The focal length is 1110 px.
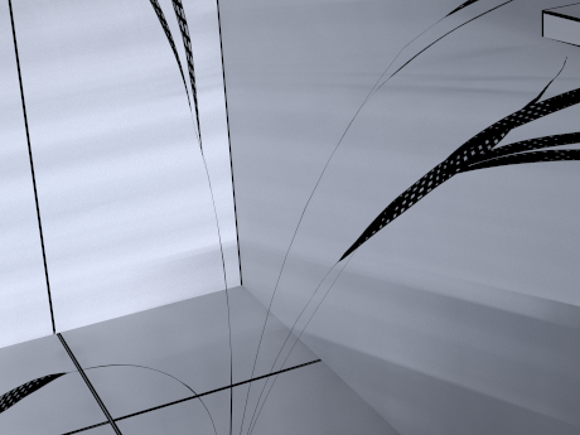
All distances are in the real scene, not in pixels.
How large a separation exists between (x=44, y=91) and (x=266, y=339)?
0.94 m

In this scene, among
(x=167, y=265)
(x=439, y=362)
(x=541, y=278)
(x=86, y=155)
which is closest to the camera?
(x=541, y=278)

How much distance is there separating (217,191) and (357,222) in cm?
79

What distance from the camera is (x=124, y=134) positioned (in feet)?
10.4

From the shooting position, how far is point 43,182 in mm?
3120

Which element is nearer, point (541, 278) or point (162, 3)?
point (541, 278)

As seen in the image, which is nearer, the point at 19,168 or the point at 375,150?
the point at 375,150

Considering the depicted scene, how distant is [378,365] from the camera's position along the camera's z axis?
2.77 metres

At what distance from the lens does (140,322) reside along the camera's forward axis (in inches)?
131

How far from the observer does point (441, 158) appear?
2.28m

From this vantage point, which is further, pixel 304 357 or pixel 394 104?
pixel 304 357

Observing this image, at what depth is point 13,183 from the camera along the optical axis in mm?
3080

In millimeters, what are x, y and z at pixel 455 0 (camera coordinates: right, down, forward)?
(313, -410, 2102)

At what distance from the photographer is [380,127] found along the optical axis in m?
2.48

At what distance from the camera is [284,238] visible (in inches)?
123

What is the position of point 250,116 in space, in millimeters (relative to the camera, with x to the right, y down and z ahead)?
(-113, -286, 3153)

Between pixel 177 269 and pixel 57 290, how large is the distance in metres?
0.37

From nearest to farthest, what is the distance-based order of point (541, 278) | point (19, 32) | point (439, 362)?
point (541, 278)
point (439, 362)
point (19, 32)

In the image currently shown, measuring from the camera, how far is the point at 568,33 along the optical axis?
1403 millimetres

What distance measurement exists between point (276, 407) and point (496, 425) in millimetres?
698

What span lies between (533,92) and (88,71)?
1495 mm

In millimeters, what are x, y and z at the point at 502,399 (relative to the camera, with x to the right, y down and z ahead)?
(414, 351, 2302)

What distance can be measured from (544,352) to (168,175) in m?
1.46
